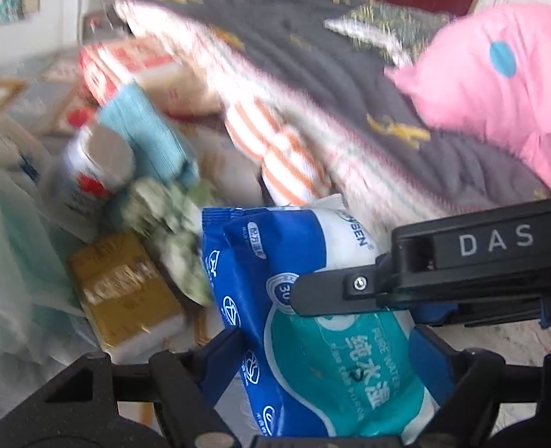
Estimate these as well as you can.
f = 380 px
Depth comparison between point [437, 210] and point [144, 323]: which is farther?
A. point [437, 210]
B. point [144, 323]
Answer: A. point [437, 210]
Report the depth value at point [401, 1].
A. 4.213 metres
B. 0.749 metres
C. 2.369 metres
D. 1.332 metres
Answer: C. 2.369 metres
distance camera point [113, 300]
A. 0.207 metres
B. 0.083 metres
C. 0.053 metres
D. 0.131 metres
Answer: A. 0.207 metres
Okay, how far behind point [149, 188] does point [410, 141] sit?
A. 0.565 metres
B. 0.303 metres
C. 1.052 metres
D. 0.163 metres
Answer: D. 0.163 metres
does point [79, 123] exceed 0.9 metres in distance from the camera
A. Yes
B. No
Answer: B. No
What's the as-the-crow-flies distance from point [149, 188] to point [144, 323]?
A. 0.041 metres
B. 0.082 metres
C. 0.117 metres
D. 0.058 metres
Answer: B. 0.082 metres
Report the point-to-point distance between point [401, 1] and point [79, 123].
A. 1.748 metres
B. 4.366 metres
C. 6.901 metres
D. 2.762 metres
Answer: D. 2.762 metres
